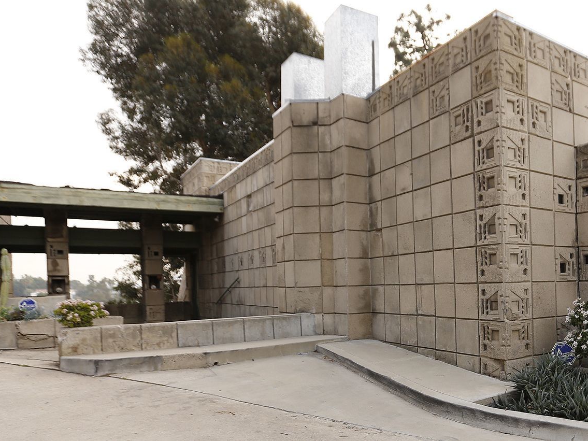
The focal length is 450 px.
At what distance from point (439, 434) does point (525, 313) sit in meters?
2.44

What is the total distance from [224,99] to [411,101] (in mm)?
16836

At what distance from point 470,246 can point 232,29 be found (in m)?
21.4

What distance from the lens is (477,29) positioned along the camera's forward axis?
6.79m

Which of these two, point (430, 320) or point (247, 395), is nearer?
point (247, 395)

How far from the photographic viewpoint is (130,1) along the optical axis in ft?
81.8

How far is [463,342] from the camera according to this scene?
675 centimetres

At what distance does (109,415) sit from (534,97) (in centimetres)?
724

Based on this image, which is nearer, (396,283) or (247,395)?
(247,395)

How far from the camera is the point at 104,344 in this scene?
26.1 feet

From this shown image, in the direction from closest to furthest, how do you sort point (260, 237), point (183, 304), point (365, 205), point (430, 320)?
1. point (430, 320)
2. point (365, 205)
3. point (260, 237)
4. point (183, 304)

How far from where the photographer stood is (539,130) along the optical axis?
6694 millimetres

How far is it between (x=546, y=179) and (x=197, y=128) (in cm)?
2006

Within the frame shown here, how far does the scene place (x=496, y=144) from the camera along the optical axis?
20.8ft

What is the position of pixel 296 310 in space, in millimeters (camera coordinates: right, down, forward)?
(55, 1904, 9657)

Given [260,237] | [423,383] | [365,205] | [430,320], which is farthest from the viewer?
[260,237]

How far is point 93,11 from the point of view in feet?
82.2

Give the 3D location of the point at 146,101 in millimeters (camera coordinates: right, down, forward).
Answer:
(-7460, -6077, 23795)

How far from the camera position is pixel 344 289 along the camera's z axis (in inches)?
354

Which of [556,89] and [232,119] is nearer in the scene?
[556,89]

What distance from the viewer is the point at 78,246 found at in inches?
695

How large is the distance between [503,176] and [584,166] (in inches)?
70.3

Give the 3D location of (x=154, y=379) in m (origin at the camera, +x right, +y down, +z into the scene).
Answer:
(-2.08, 2.38, 6.98)
